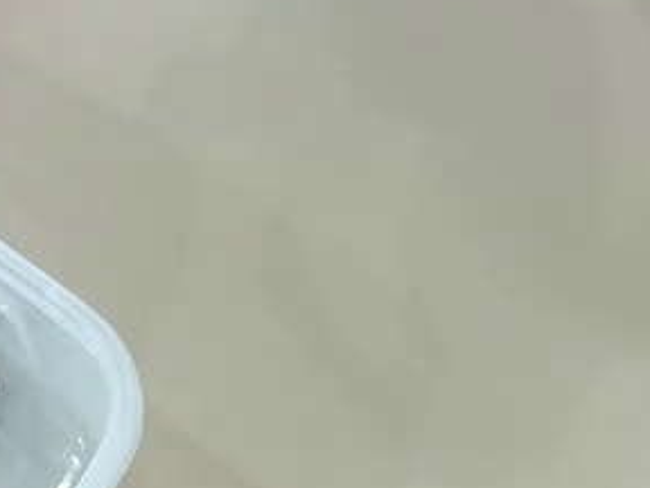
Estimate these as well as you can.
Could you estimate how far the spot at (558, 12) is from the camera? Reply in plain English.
In this image, the depth of the spot at (558, 12) is roughly 517 mm.
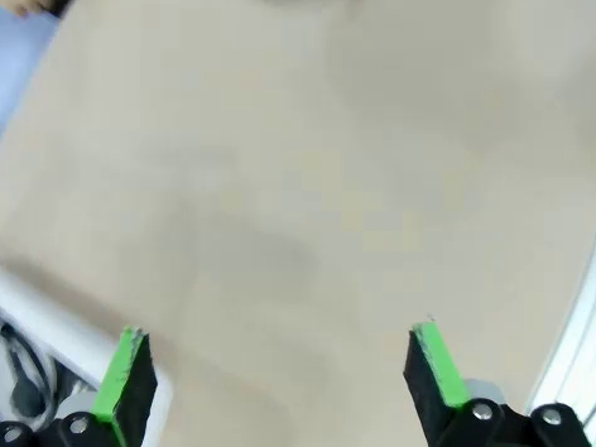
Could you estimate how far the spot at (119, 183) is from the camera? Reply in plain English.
In this image, the depth of the spot at (119, 183) is roughly 408 mm.
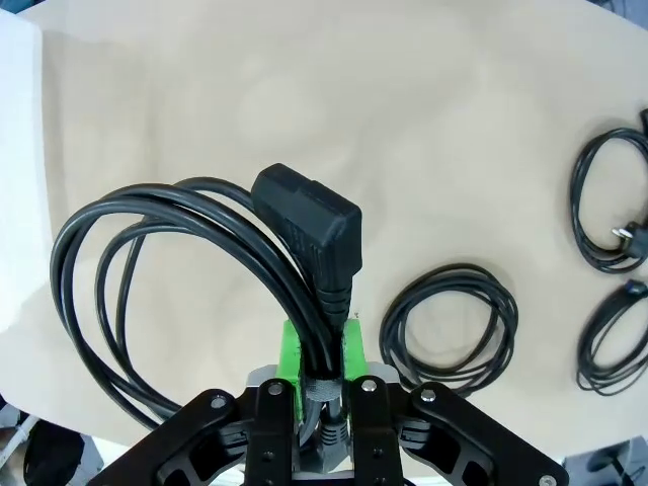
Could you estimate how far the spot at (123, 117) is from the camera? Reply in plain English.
In this image, the depth of the spot at (123, 117) is roughly 295 mm.
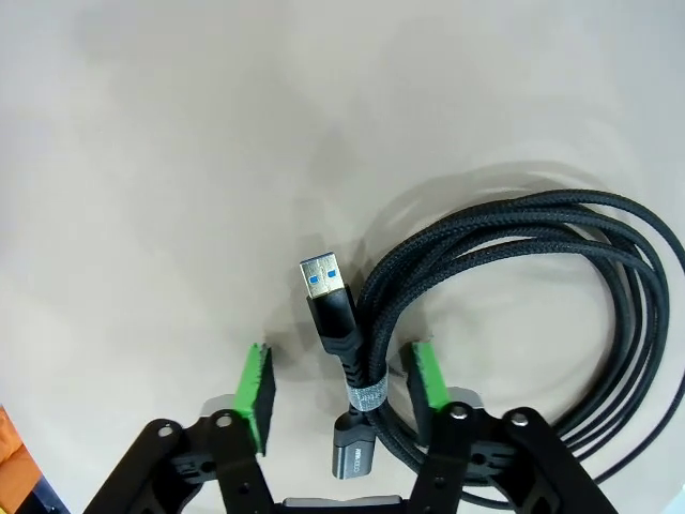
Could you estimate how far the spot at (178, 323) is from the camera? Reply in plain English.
In this image, the depth of the spot at (178, 323) is roughly 151 mm.
